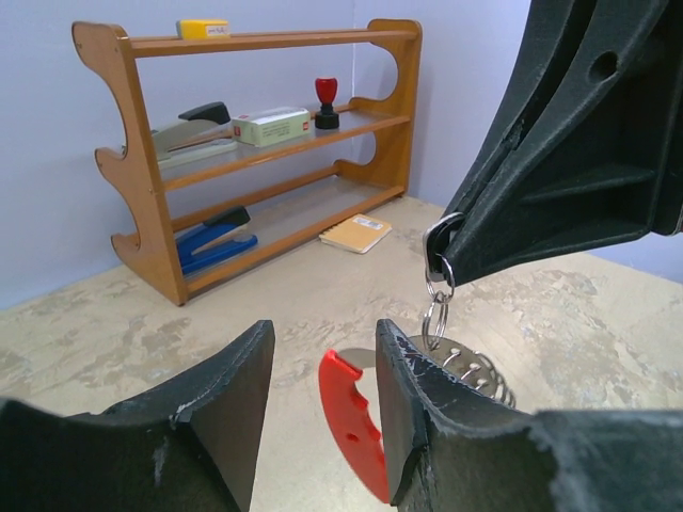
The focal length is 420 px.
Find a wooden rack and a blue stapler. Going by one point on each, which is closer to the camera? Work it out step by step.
Wooden rack: at (347, 189), depth ≈ 85.2 cm
Blue stapler: at (193, 258), depth ≈ 57.4 cm
Depths: 57.4 < 85.2
Closer: blue stapler
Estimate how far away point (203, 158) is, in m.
0.538
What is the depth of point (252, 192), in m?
0.756
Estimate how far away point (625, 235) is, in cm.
15.2
